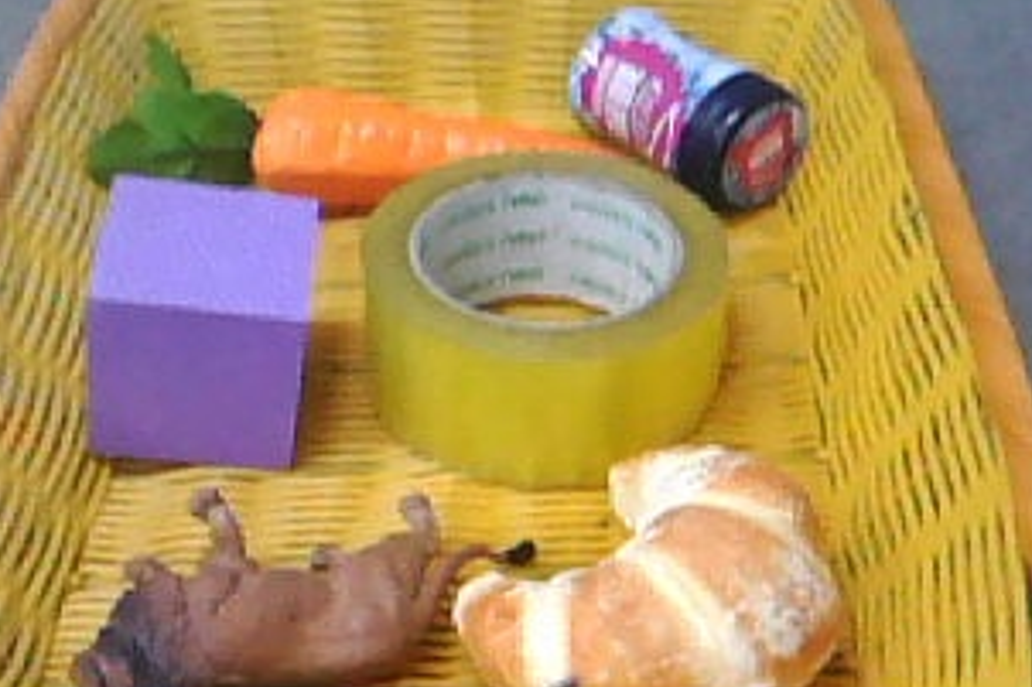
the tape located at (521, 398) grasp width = 4 inches
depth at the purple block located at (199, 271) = 18 inches
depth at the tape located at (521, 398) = 18 inches
